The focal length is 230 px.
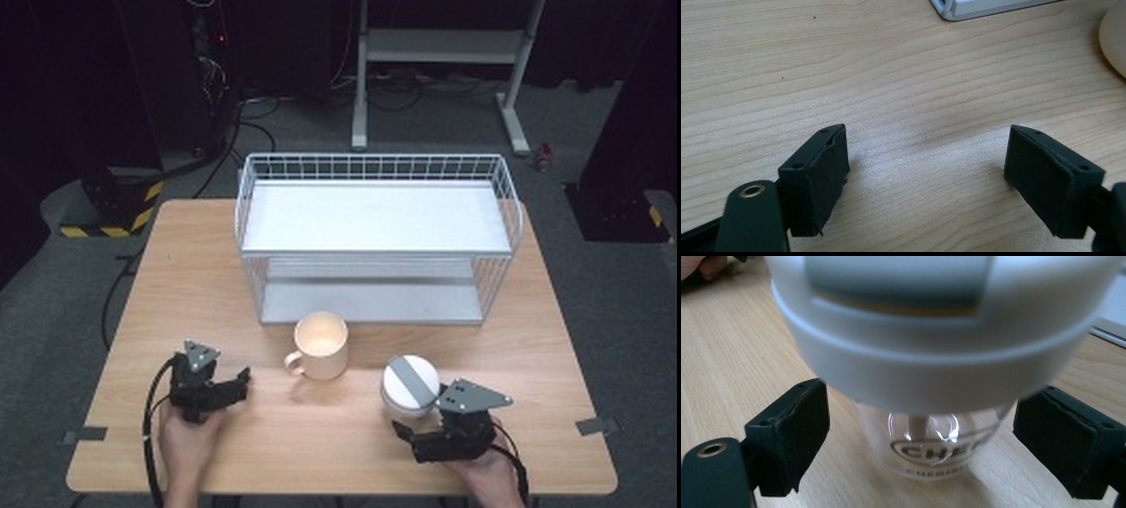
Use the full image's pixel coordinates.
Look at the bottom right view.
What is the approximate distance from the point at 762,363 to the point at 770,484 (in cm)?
14.8

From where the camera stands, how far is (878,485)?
122 mm

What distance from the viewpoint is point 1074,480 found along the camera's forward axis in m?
0.066

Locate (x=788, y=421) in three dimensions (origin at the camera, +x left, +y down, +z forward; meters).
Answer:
(0.033, 0.011, 0.065)

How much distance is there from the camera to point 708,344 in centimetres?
20.2

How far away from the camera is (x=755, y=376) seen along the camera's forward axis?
0.576 ft

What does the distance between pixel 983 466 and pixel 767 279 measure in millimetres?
306

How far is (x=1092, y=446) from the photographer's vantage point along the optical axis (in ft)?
0.199

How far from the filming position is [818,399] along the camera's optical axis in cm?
8.3

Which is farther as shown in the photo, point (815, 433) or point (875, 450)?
point (875, 450)

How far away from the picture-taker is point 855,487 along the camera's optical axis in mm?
122

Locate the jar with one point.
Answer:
[928, 449]

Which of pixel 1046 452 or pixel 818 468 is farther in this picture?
pixel 818 468

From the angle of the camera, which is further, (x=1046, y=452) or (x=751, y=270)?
(x=751, y=270)

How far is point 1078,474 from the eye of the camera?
0.064m

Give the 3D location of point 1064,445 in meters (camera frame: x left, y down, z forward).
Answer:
(-0.049, 0.019, 0.069)

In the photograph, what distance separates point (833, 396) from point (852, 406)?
1.7cm

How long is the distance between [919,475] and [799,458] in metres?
0.071
